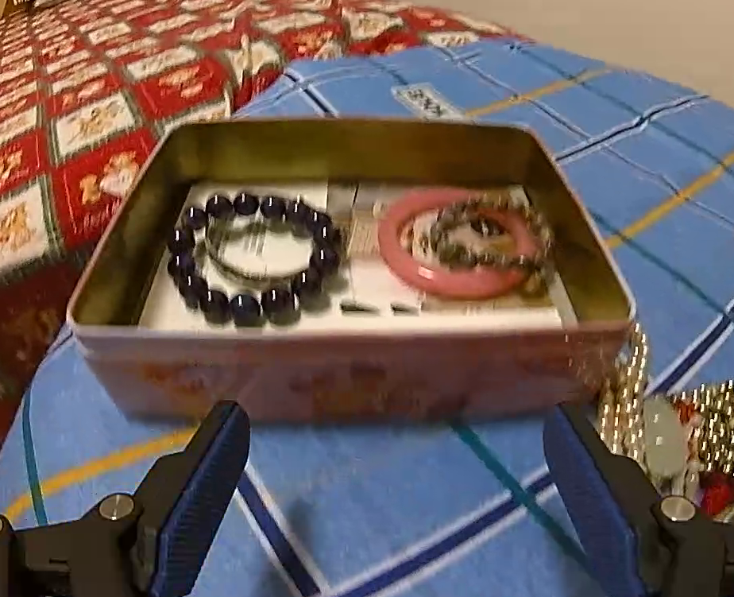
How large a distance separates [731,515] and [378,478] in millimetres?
138

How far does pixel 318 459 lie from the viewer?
162mm

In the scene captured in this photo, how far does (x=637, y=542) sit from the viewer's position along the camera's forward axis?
64 millimetres

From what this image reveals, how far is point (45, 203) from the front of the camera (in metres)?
0.307

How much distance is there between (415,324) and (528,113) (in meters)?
0.234

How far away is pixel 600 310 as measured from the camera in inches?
6.93

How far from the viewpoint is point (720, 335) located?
19.5 centimetres

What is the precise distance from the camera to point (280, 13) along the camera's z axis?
59.6cm

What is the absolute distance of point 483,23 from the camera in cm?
59.8

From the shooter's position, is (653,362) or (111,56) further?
(111,56)

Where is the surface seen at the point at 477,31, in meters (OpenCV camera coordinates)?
(0.138, -0.342, 0.549)

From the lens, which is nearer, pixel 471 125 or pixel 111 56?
pixel 471 125

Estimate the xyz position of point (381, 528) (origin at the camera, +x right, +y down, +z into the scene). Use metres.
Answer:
(0.004, 0.073, 0.143)

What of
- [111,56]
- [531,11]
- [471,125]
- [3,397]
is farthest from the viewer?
[531,11]

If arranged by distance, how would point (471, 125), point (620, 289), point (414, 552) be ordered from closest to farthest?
point (414, 552) → point (620, 289) → point (471, 125)

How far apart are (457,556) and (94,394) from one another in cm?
15.0

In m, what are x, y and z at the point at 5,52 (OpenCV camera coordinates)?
(-0.818, -0.530, 0.760)

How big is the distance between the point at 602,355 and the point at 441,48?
369 mm

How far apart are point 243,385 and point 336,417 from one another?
0.035m

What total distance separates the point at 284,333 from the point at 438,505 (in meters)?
0.075

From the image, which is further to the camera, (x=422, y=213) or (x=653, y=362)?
(x=422, y=213)

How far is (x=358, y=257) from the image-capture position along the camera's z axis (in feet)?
0.763

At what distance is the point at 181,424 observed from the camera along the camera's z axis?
16.8cm
